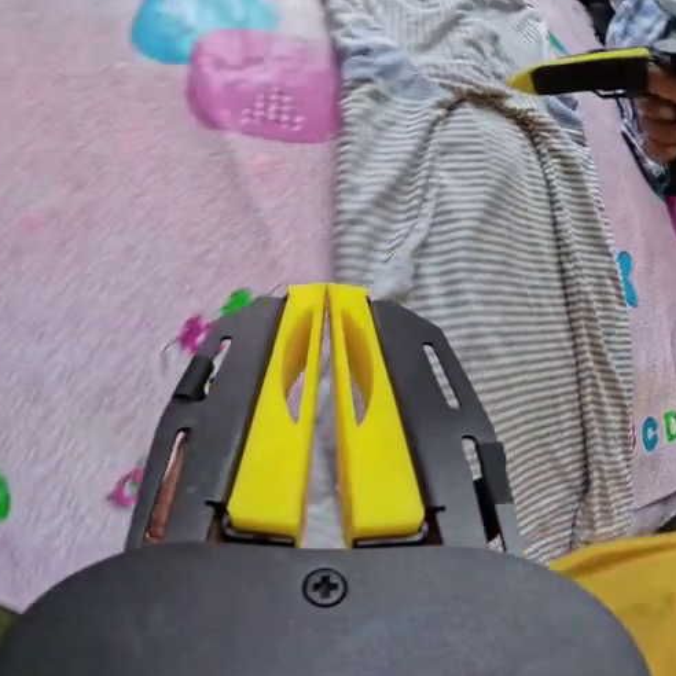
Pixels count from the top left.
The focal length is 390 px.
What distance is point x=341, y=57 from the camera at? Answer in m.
0.335 m or so.
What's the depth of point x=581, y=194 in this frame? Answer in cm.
It's roughly 40.1 cm from the lens.
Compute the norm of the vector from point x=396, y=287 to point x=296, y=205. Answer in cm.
Roughly 10.9 cm.
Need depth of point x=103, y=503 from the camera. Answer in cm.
It's about 23.5 cm away.
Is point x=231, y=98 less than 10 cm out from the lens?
No.
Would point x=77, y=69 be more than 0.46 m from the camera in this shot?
No.
